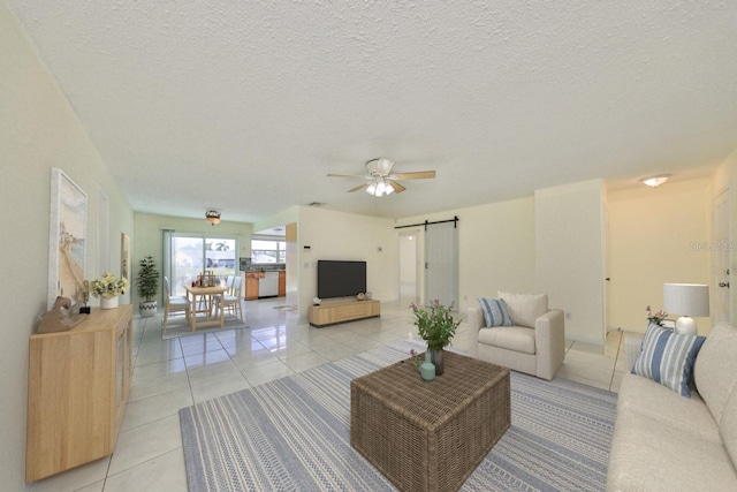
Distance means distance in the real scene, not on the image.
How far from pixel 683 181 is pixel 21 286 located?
275 inches

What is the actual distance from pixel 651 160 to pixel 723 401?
294cm

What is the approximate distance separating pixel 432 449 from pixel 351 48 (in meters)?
2.13

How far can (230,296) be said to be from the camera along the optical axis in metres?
5.54

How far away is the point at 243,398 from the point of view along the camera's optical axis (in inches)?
94.7

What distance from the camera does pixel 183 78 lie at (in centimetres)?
168

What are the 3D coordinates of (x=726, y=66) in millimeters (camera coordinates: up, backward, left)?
(1067, -1569, -2124)

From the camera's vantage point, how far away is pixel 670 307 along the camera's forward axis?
2.36 metres

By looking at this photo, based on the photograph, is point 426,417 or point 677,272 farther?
point 677,272

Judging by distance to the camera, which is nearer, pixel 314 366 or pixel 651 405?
pixel 651 405

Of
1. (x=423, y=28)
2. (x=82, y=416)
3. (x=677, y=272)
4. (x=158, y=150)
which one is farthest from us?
(x=677, y=272)

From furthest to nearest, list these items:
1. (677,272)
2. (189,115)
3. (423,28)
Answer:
(677,272), (189,115), (423,28)

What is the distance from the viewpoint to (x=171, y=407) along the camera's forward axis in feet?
7.47

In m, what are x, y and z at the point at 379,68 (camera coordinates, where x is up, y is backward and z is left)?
(1.06, -1.58, -0.07)

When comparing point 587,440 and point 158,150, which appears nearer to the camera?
point 587,440

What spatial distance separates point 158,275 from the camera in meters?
6.58

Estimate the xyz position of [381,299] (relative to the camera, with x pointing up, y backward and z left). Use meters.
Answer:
(-1.46, -7.29, -0.37)

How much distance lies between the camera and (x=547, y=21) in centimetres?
126

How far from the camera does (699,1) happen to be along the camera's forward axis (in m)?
1.17

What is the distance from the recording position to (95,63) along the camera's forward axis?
61.2 inches

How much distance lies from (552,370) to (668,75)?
2.56m

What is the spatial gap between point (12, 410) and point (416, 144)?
315 cm

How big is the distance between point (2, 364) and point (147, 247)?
6652mm
